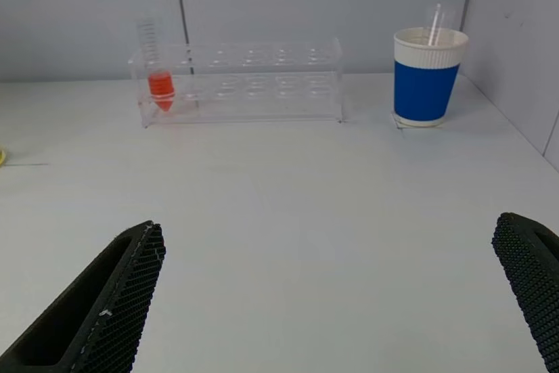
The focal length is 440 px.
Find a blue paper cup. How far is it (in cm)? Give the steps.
Position in the image: (425, 63)
Endpoints: (430, 126), (431, 45)
Size in pixels = √((431 − 430)² + (126 − 45)²) = 81 px
Actual size ≈ 8.8 cm
Depth = focal length × actual size / size in pixels = 440 × 8.8 / 81 = 47.8 cm
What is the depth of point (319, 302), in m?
0.295
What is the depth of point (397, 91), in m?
0.494
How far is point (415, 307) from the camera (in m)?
0.290
